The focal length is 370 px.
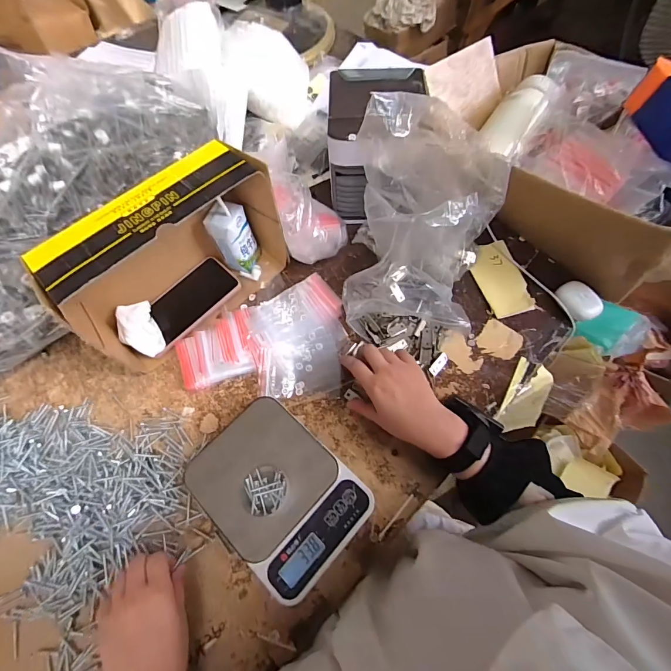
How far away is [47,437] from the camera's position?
18.73 inches

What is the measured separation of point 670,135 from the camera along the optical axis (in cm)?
46.5

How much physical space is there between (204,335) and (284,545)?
289 mm

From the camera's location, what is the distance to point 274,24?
2.789 feet

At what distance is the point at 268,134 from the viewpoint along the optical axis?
70.3cm

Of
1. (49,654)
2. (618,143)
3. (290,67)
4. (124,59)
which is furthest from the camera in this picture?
(124,59)

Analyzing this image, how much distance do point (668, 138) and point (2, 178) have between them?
884 millimetres

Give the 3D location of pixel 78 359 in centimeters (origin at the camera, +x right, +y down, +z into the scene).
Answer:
(-37.7, 3.5, 53.9)

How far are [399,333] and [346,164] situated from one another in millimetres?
254

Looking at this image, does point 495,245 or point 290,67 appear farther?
point 290,67

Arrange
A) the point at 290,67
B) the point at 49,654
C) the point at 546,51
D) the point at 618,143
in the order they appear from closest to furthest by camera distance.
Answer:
the point at 49,654
the point at 618,143
the point at 546,51
the point at 290,67

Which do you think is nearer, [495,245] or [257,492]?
[257,492]

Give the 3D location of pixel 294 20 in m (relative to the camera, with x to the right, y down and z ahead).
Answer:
(-0.095, -0.734, 0.858)

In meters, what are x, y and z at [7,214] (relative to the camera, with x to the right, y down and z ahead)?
(-0.420, -0.154, 0.471)

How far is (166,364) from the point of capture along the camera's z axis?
20.76 inches

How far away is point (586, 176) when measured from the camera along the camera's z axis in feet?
1.59

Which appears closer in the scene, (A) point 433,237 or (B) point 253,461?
(B) point 253,461

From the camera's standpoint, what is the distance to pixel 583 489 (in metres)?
1.06

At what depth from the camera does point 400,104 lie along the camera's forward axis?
40.9 cm

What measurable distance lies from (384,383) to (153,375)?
32.9 cm

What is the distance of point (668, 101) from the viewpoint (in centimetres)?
46.5

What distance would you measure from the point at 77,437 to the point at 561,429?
3.860ft

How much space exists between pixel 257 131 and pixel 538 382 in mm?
651
